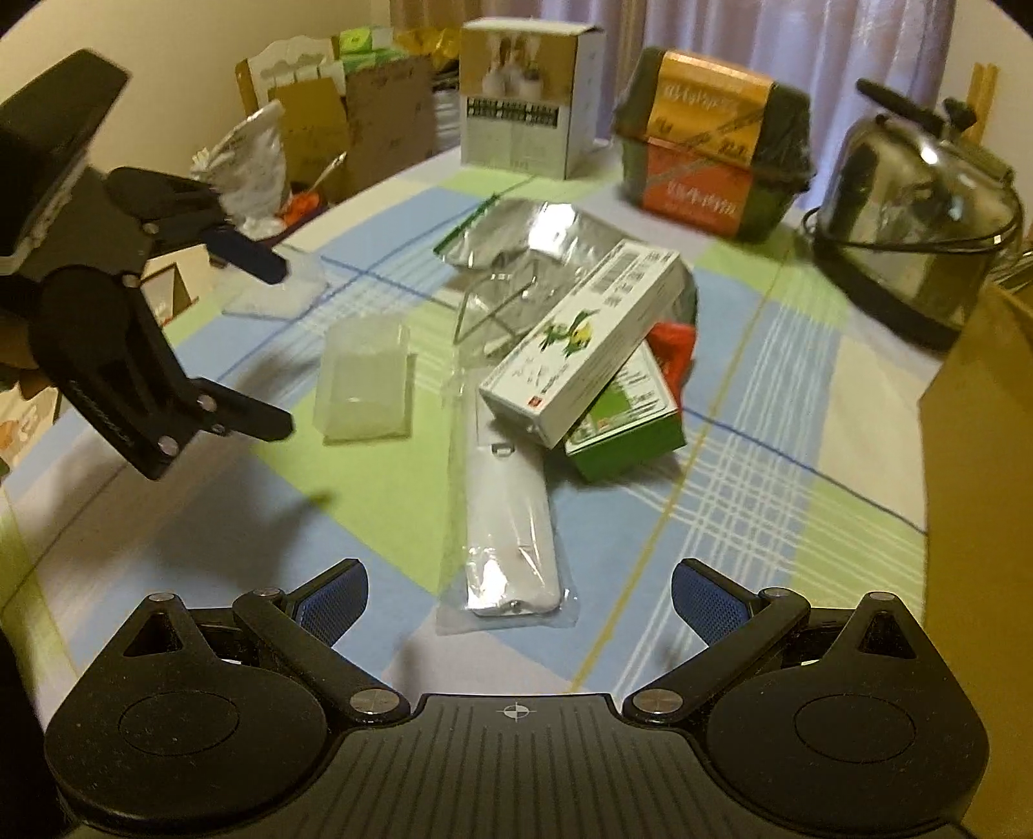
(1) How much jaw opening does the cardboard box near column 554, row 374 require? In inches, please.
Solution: Looks like 1.7in.
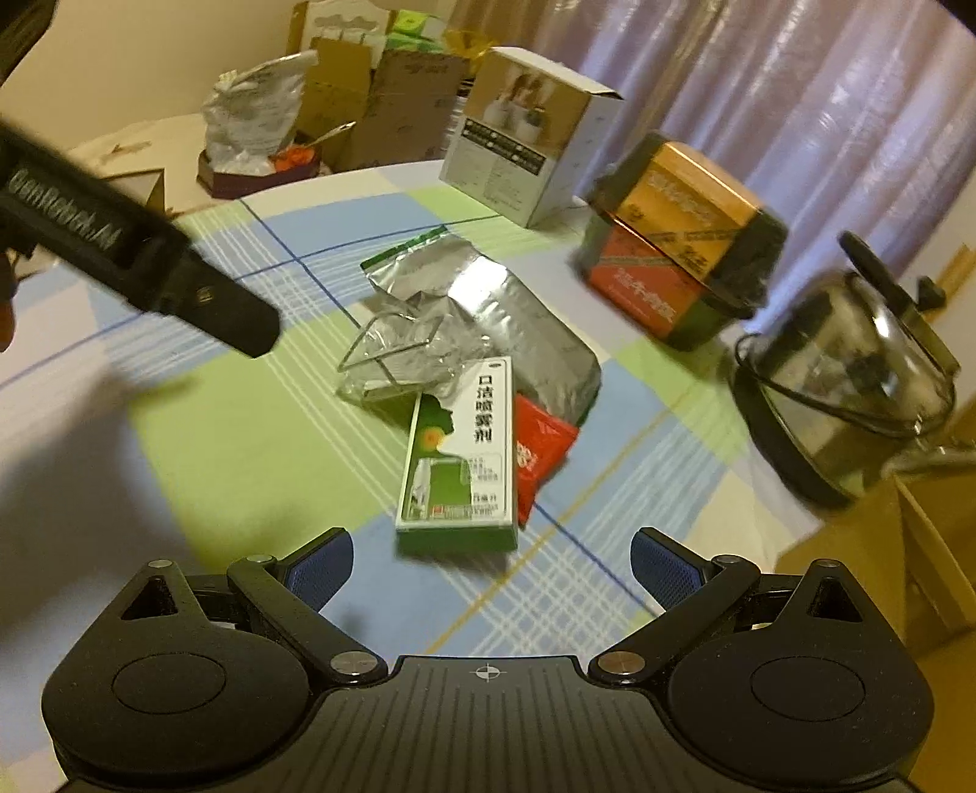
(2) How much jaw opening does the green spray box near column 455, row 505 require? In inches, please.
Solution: Looks like 2.1in.
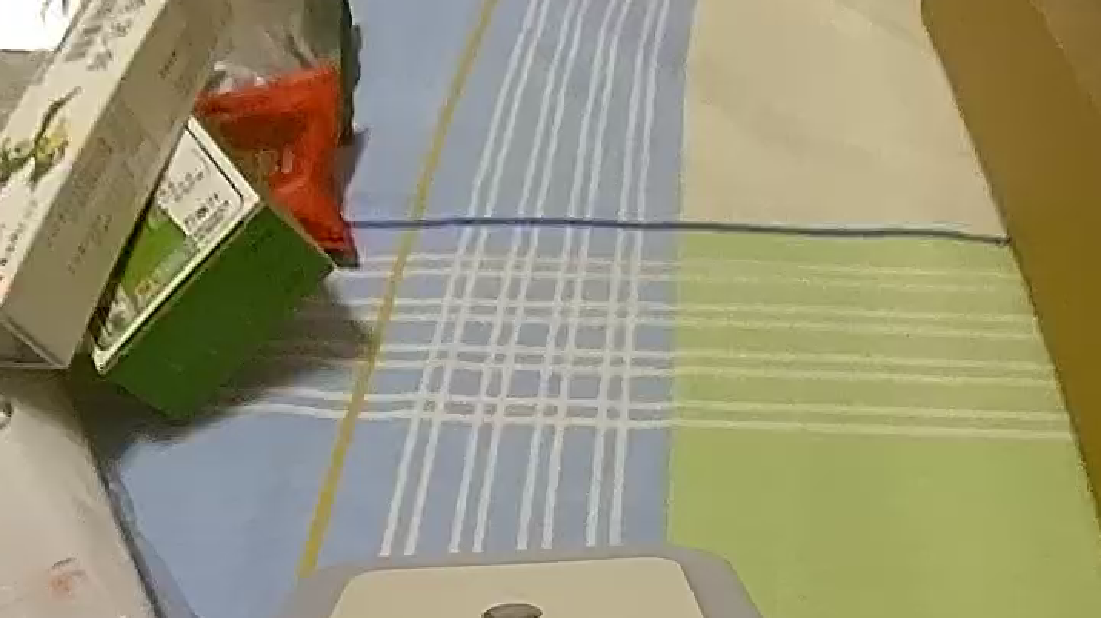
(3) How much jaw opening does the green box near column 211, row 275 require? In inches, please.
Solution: Looks like 2.2in.
